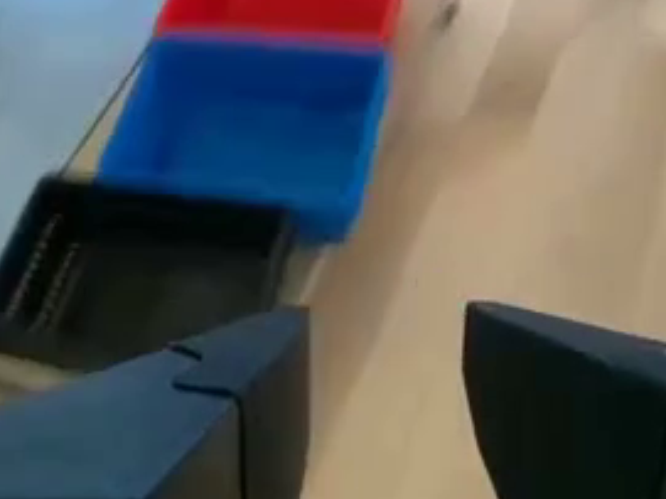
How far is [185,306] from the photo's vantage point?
495mm

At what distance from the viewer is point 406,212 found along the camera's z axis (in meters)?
0.562

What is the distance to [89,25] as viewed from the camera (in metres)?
1.858

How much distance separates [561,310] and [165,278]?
0.827 feet

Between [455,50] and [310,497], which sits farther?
[455,50]

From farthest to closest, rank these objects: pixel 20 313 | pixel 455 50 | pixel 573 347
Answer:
pixel 455 50, pixel 20 313, pixel 573 347

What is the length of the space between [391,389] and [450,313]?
64mm

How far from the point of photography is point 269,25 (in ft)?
2.008

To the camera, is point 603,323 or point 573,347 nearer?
point 573,347

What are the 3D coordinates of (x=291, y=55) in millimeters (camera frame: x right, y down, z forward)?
(-27, -127, 516)

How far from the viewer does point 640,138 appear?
0.571 m

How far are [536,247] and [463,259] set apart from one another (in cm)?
5.0

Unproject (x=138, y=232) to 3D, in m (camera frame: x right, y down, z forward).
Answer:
(-0.125, -0.011, 0.508)

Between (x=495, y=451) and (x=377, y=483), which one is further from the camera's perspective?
(x=377, y=483)

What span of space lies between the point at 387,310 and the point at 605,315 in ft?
0.451

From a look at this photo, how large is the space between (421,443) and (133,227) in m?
0.223

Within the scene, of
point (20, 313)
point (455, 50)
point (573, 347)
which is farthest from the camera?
point (455, 50)

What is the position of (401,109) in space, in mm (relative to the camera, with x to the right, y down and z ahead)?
(52, -108, 608)

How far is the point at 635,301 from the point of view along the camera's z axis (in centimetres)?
51.0

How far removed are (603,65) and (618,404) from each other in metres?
0.587

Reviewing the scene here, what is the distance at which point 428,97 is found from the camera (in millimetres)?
613

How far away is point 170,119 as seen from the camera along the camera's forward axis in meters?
0.542

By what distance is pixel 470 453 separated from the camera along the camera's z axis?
1.574 ft
